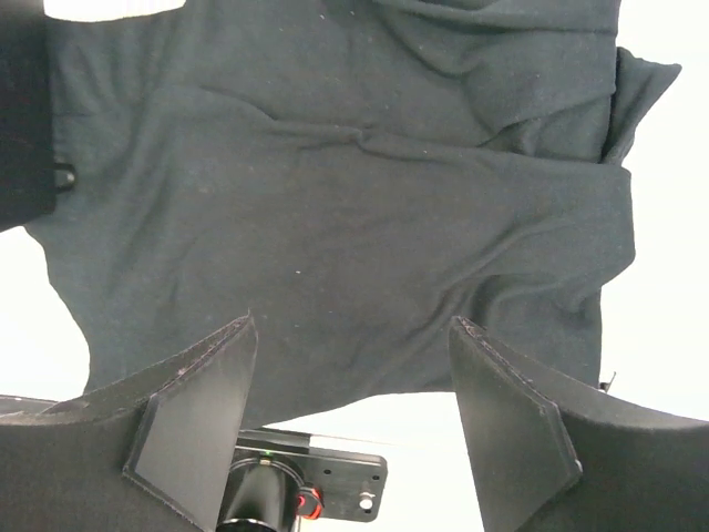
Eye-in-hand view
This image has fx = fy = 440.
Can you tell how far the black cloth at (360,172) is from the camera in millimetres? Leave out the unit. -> 250
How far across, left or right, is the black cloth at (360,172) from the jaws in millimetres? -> right by 4
